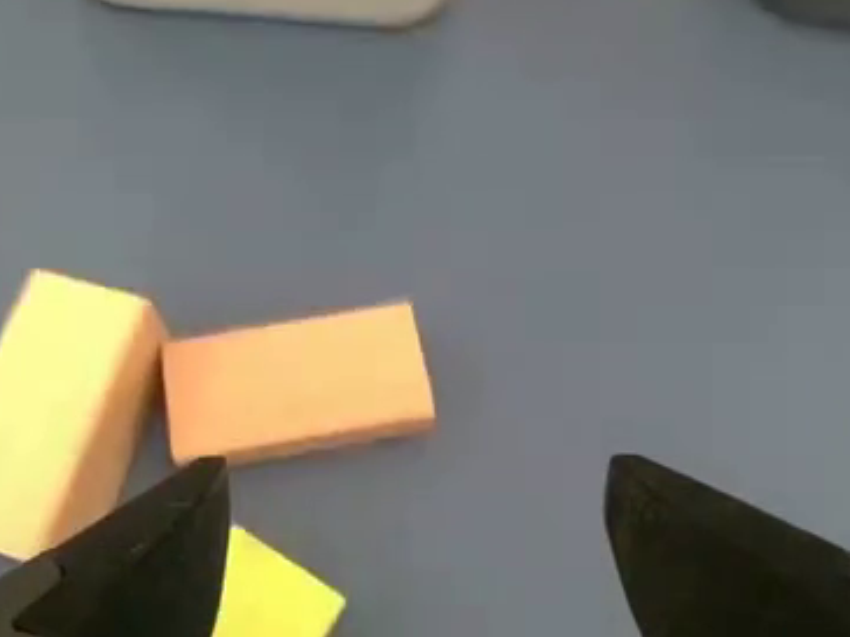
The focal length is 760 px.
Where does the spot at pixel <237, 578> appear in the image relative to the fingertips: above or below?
below
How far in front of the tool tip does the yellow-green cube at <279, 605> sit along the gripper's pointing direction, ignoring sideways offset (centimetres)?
~3.1 centimetres
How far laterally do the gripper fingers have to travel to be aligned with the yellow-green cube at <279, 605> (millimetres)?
23 millimetres to the left
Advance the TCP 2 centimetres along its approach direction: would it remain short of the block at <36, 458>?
yes
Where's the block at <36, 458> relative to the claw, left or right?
left
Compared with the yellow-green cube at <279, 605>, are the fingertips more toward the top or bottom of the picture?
top
